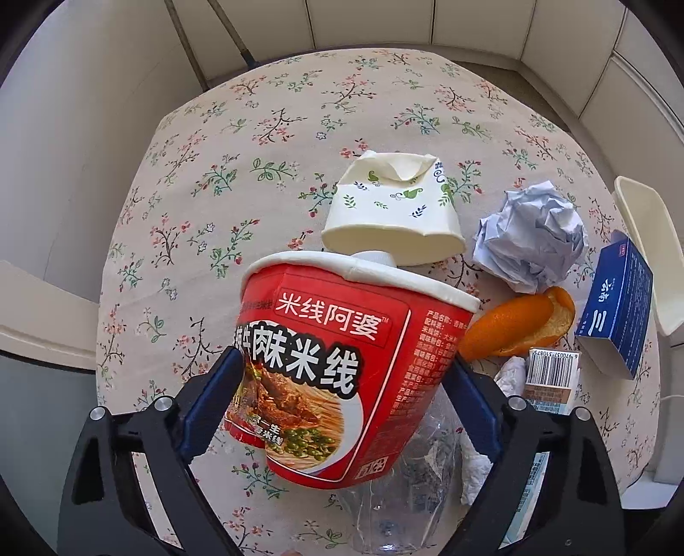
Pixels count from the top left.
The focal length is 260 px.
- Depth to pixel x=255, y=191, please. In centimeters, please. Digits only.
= 21
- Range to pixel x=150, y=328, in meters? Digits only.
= 0.18
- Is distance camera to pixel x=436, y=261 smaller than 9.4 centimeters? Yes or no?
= No.
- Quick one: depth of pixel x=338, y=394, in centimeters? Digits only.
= 8
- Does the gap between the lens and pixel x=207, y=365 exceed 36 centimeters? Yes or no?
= No.
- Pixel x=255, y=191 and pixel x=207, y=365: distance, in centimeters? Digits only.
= 15
